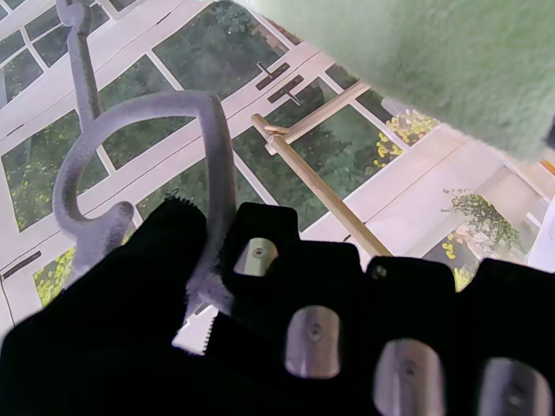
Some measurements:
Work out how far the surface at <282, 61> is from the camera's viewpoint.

It's about 581 millimeters away.

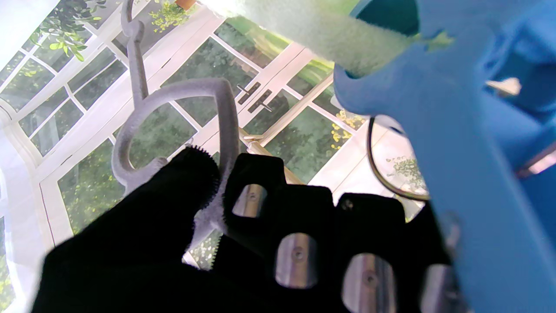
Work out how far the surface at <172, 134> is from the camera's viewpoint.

It's about 593 millimeters away.

